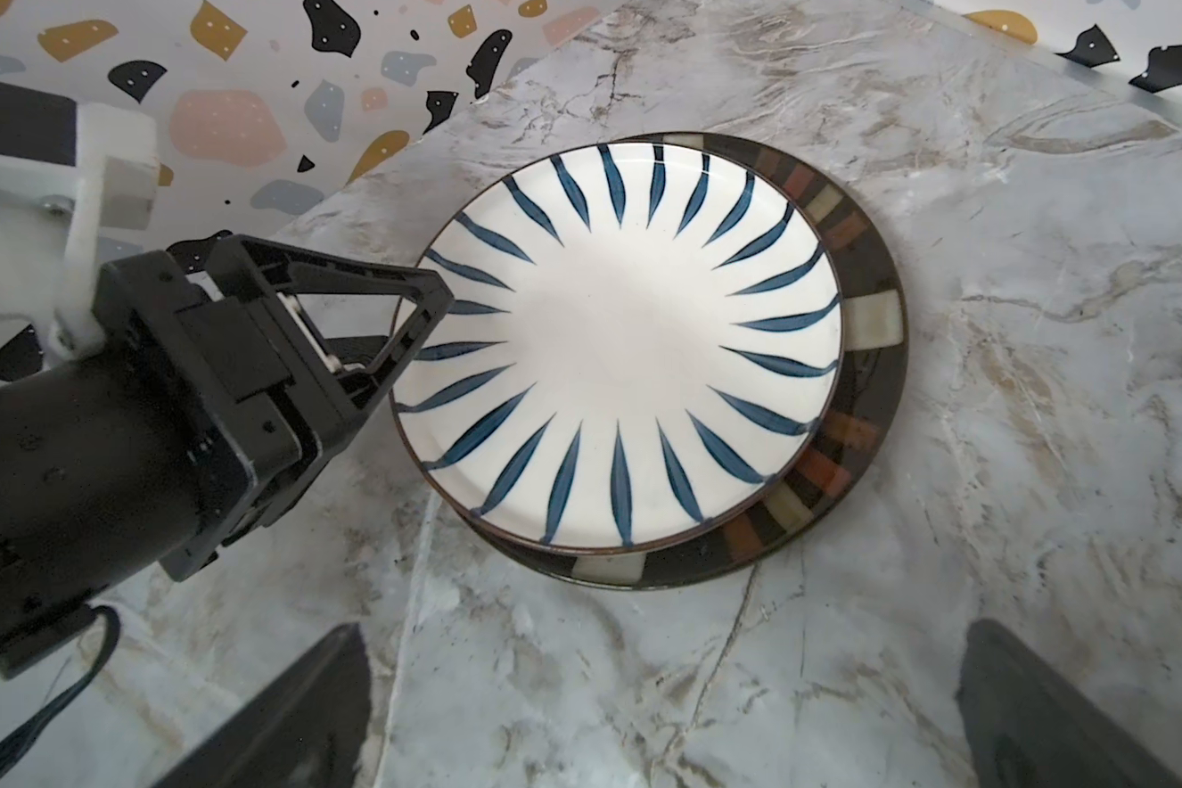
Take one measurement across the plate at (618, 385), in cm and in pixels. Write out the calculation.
True size ~ 19.6 cm
Opposite edges: (580, 552), (666, 142)
Size in the image = sqrt((666 - 580)**2 + (552 - 142)**2) = 419 px
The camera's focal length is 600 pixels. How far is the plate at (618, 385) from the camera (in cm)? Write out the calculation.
Distance from the camera = focal length * true size / size in the image = 600 * 19.6 / 419 = 28.1 cm
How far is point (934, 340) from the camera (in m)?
0.275
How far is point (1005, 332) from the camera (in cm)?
27.3
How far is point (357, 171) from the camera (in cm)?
46.2
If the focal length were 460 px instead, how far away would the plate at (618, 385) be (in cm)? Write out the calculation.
Distance from the camera = focal length * true size / size in the image = 460 * 19.6 / 419 = 21.5 cm
